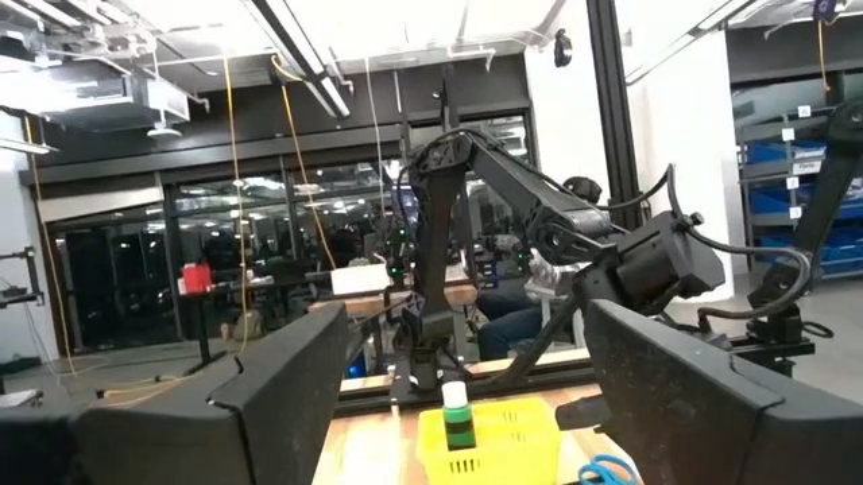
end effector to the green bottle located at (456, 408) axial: 12.1 inches
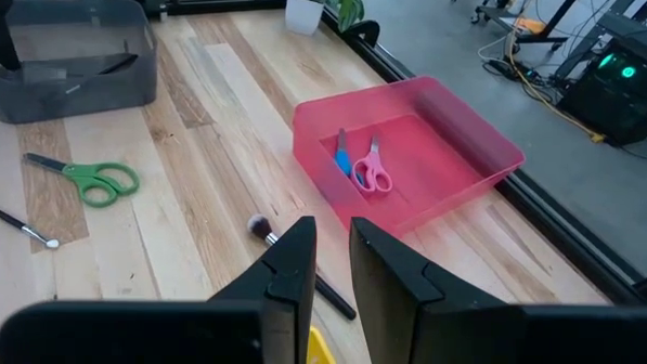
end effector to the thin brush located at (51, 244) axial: 7.2 inches
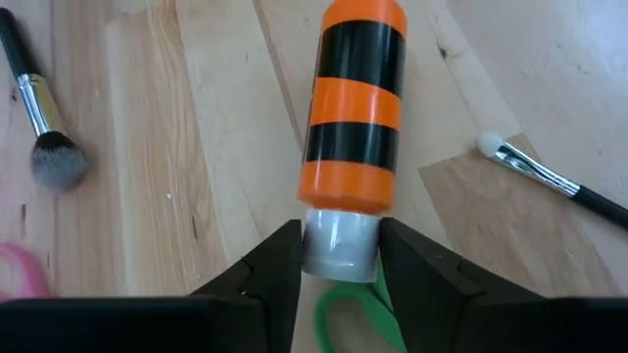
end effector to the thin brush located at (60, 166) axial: 1.5 inches
